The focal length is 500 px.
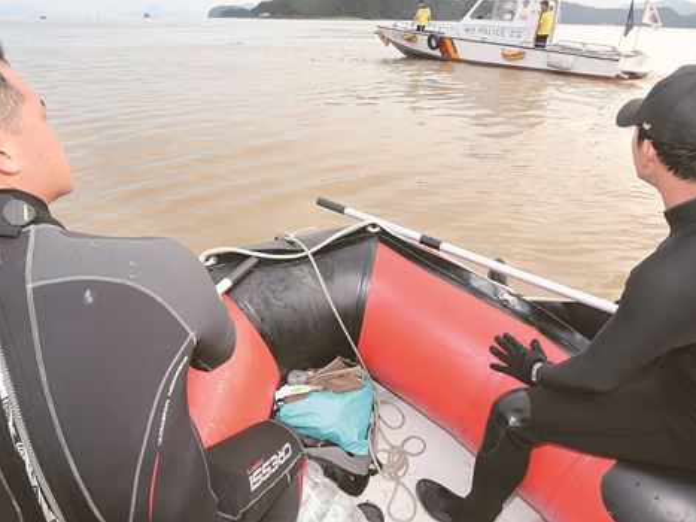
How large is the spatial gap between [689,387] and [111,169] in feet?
20.4

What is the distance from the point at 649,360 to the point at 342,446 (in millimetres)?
1387

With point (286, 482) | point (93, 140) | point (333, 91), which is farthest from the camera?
point (333, 91)

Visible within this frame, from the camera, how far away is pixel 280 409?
235cm

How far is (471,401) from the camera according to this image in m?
2.16

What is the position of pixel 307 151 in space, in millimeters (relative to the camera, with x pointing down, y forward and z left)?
(-1542, 6993, 562)

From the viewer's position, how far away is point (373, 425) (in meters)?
2.42

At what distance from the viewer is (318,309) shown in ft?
8.13

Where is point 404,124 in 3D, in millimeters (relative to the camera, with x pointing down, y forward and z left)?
(-2347, 8519, -977)

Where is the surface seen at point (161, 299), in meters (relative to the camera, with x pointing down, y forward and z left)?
(0.07, 0.98, 0.36)

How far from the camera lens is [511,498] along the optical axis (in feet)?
7.23

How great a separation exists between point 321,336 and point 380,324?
305 millimetres

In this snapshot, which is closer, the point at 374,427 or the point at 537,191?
the point at 374,427

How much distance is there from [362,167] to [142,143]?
3.13 m

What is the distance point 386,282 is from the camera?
2500 mm

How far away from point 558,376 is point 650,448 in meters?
0.35

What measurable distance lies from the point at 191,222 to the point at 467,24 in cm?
1399

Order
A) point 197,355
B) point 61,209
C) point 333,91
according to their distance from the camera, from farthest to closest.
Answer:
point 333,91 > point 61,209 > point 197,355

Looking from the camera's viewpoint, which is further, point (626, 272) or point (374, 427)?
point (626, 272)

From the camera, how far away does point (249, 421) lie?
6.69 feet

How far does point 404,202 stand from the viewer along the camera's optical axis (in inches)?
216

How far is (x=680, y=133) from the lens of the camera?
1.30m

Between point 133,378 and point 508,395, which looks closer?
point 133,378
